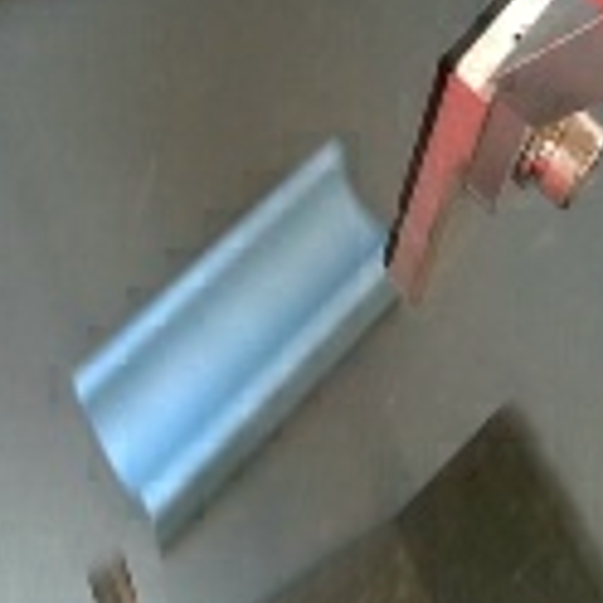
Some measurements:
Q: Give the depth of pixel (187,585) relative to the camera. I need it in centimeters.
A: about 20.8 cm
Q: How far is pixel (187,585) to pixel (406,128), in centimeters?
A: about 14.4 cm
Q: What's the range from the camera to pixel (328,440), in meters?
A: about 0.229 m
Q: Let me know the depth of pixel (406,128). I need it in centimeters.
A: about 28.0 cm
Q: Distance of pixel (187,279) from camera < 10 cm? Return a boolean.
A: false
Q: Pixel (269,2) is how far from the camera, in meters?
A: about 0.301 m
